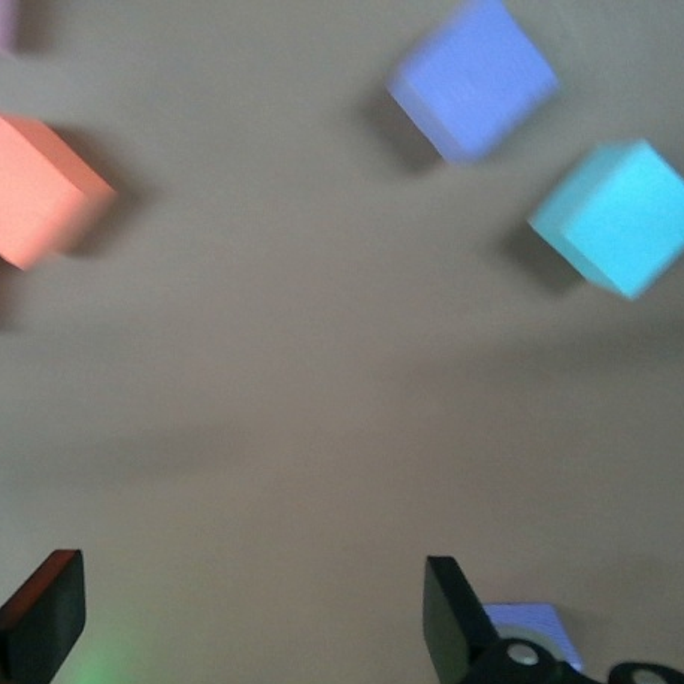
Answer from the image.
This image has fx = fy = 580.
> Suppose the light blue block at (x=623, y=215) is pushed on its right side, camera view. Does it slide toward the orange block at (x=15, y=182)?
Yes
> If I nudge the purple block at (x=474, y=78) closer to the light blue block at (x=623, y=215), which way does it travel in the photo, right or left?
Right
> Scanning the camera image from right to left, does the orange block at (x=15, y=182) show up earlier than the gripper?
No
